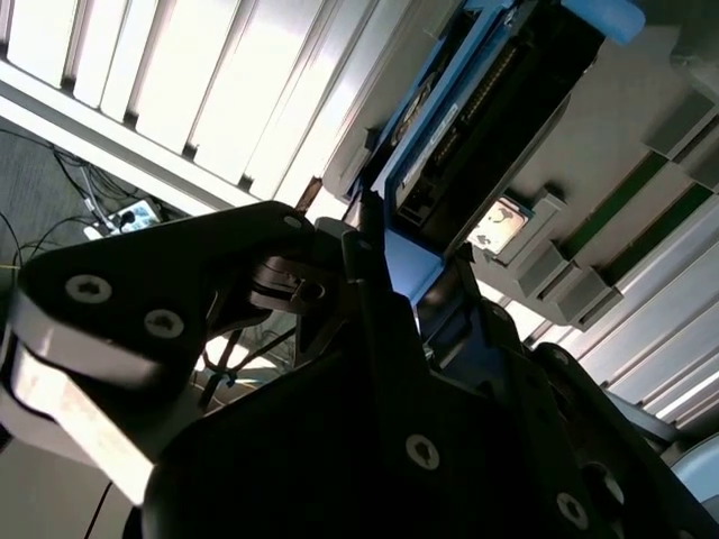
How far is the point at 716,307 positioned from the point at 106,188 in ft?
4.29

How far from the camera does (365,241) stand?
0.12 metres

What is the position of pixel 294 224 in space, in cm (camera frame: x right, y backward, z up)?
(-1.6, -11.2, 1.1)

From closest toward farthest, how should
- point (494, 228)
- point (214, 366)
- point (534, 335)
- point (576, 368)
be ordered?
point (576, 368) → point (494, 228) → point (534, 335) → point (214, 366)

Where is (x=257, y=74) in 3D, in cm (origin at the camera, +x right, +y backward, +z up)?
(-5.8, -25.5, 11.1)

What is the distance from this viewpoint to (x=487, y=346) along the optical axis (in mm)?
108

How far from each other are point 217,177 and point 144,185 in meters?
0.05

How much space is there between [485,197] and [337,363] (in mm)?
68

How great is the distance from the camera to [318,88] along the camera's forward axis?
0.26m

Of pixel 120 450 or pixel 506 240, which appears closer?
pixel 120 450

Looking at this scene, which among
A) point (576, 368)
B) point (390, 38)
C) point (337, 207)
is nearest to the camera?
point (576, 368)

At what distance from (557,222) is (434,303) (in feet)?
0.57

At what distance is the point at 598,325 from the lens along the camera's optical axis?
32.5cm

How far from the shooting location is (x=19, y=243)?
1298mm

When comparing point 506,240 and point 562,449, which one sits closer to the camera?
point 562,449

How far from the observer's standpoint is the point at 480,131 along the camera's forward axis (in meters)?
0.12

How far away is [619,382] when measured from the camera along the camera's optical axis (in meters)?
0.35

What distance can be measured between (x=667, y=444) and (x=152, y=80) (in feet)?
1.60

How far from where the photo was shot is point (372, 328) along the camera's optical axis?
84 millimetres

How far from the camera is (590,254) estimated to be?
28.7cm

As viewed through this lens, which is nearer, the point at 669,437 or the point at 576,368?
the point at 576,368

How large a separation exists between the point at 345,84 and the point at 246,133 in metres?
0.07

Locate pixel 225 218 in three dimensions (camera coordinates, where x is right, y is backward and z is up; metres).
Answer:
(-0.030, -0.100, 0.011)
